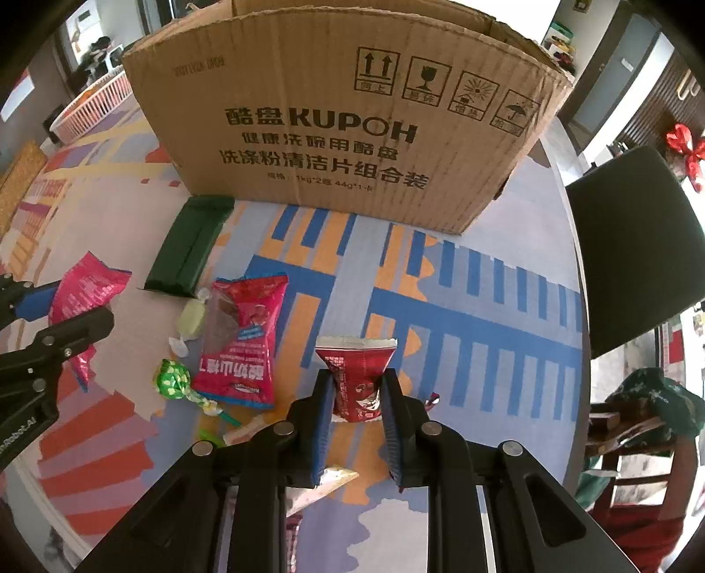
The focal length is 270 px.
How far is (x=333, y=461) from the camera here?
142 millimetres

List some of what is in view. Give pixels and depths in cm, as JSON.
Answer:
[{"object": "small red packet", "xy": [357, 379], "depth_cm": 11.1}, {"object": "box", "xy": [343, 124], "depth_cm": 11.5}, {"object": "red bag", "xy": [242, 344], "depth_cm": 14.4}]

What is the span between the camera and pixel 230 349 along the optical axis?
14.3cm

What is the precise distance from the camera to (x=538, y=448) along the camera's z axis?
0.149 meters

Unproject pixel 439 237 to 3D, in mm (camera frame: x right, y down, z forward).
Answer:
(63, -51, 198)

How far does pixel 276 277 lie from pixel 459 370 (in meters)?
0.132

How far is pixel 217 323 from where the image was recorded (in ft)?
0.496

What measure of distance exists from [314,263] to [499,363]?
5.76 inches

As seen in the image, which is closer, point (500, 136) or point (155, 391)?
point (500, 136)

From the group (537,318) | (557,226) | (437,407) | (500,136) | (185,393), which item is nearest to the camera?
(500,136)

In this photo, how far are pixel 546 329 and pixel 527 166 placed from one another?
0.205 m

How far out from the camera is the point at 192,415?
5.57 inches

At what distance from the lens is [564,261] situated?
0.205m

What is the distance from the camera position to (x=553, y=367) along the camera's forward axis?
0.170m

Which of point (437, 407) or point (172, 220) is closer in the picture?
point (437, 407)

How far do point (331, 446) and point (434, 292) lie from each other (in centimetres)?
12.1

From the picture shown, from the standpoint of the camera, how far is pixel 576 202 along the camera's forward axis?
0.465 meters

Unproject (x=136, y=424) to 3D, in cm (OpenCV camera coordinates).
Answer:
(-15.7, 8.6, 13.2)
